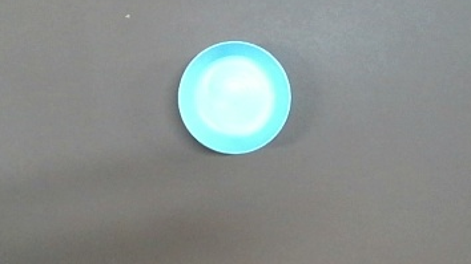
> What gripper opening do I need for the blue bowl @ 233,86? A rough figure will do.
0.12 m
> what is distance of the blue bowl @ 233,86 to the camera
A rough figure will do.
0.58 m
